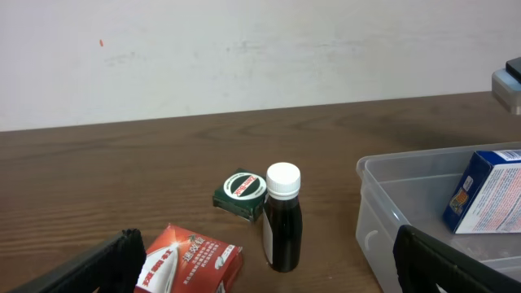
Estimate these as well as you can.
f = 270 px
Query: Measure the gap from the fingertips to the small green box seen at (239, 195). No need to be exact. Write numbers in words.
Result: twenty-four centimetres
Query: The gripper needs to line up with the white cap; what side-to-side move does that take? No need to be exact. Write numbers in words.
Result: right by two centimetres
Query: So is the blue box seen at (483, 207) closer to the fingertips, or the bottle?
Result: the bottle
